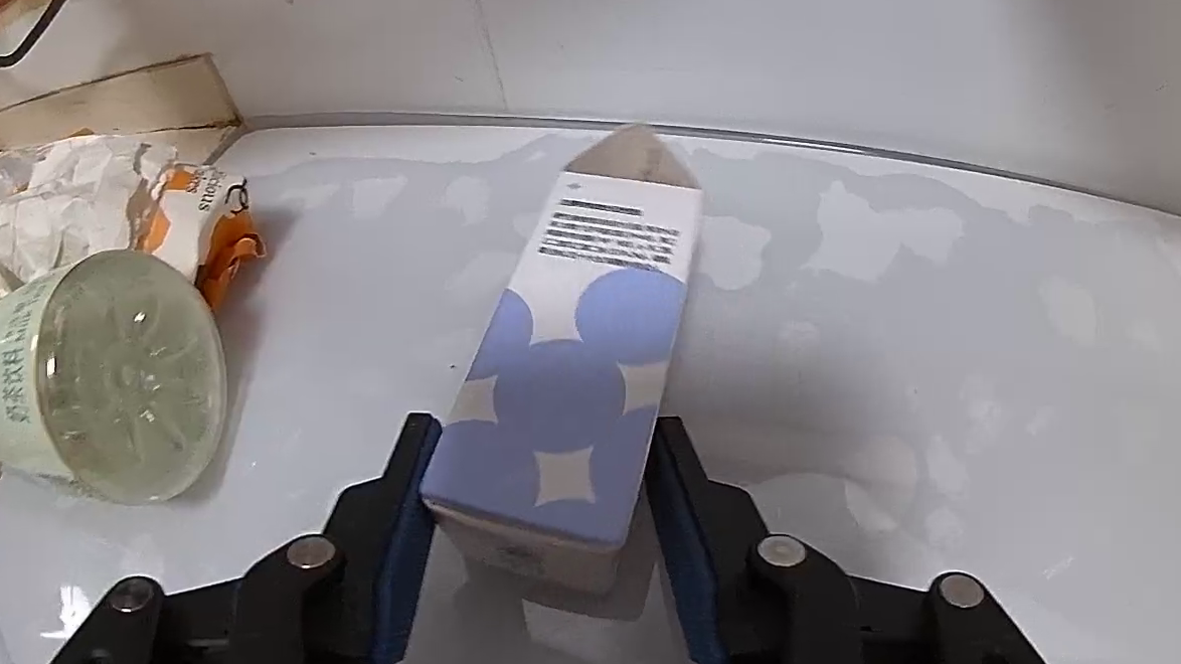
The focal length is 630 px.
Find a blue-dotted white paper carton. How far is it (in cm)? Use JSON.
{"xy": [534, 473], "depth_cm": 10.1}
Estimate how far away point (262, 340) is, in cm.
18.6
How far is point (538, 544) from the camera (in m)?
0.10
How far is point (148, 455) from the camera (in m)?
0.13
